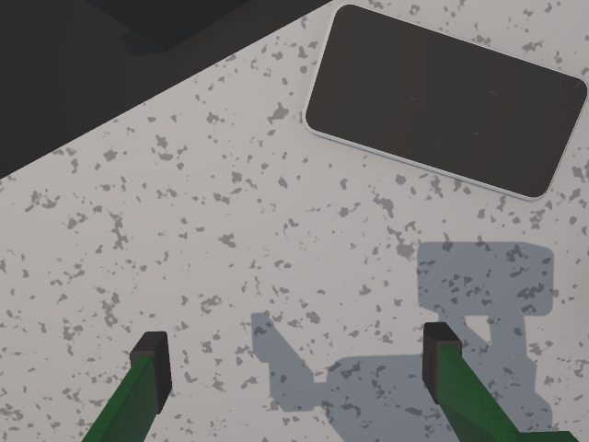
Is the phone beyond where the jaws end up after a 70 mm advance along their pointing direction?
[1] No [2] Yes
[2]
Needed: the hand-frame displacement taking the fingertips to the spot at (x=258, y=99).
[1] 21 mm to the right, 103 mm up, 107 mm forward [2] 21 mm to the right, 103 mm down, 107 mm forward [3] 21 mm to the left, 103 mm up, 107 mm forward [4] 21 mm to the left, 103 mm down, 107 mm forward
[3]
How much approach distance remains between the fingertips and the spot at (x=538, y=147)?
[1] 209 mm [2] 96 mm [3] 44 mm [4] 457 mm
[2]
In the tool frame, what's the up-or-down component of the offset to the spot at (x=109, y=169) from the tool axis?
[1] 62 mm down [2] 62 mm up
[2]
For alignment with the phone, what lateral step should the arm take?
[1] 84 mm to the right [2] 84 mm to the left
[1]
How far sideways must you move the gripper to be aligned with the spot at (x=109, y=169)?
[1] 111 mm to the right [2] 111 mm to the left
[2]
